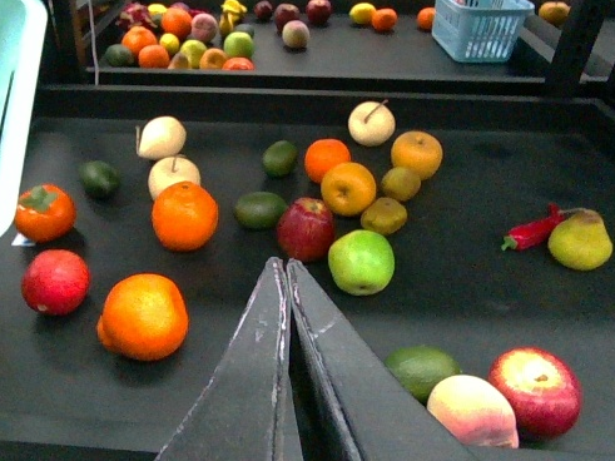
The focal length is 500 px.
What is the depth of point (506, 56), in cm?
149.1
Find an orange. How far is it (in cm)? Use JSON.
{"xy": [143, 323], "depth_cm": 54.1}
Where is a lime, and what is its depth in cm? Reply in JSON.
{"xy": [279, 159], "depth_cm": 89.0}
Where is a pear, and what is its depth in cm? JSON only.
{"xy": [580, 242], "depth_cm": 67.4}
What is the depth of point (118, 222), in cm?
79.6
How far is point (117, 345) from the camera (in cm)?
55.0
